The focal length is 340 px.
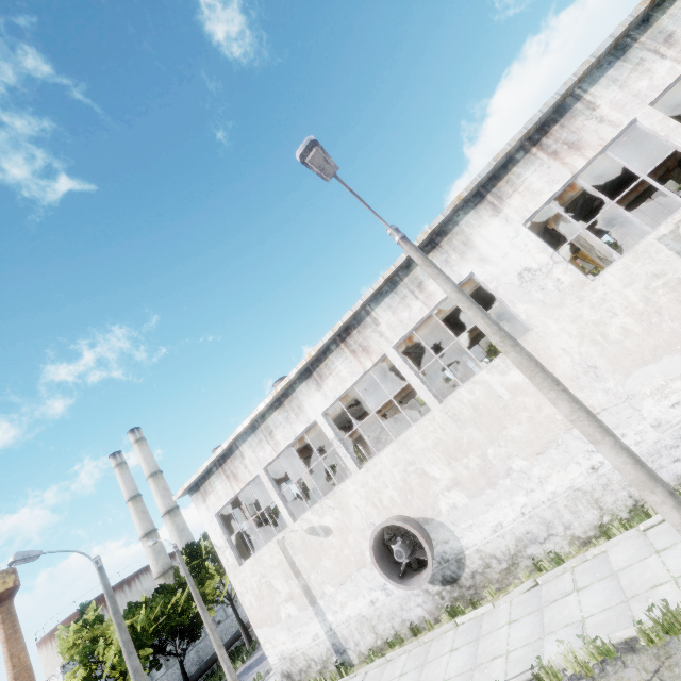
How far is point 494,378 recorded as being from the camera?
1085 cm

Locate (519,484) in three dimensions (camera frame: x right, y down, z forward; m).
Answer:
(5.48, 4.41, 10.41)

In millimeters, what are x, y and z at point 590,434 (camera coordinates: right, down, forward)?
(4331, 1635, 5910)

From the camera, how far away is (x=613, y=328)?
9438 millimetres

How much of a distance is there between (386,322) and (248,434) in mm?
8401

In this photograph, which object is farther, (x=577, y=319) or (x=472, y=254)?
(x=472, y=254)

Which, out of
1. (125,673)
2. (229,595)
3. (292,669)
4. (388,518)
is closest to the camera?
(388,518)

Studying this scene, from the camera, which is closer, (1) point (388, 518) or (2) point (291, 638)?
(1) point (388, 518)

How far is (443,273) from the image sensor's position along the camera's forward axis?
7285 mm

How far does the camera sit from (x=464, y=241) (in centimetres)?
1141

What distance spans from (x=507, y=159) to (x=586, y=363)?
676 centimetres

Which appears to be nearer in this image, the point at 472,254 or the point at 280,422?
the point at 472,254

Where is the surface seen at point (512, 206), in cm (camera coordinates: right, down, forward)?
(543, -422, 1075)

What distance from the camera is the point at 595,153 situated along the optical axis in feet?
32.0

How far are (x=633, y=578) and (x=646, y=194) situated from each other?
2639 centimetres

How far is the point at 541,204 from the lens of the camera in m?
10.4

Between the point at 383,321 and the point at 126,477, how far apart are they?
6140 centimetres

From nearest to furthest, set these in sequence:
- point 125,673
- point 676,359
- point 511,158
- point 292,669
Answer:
point 676,359 < point 511,158 < point 292,669 < point 125,673

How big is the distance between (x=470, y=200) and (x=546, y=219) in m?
3.69

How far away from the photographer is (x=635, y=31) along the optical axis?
30.9 feet

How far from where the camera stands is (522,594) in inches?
380

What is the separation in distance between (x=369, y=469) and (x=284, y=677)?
398 inches

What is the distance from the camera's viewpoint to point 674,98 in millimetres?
11164
